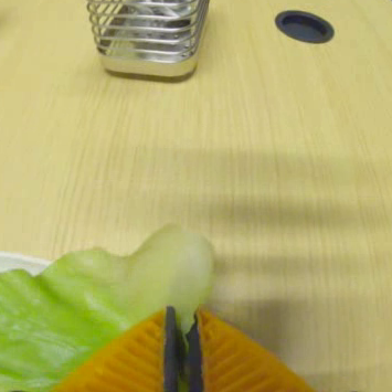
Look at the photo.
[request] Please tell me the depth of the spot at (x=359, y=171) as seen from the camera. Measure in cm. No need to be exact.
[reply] 21 cm
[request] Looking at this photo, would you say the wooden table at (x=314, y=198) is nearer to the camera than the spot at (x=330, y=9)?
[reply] yep
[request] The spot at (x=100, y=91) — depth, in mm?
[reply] 241 mm
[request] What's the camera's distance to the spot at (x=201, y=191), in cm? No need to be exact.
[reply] 20 cm
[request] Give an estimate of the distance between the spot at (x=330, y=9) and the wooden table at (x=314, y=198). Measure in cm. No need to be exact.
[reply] 25 cm
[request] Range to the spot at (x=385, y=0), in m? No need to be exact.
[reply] 0.32 m
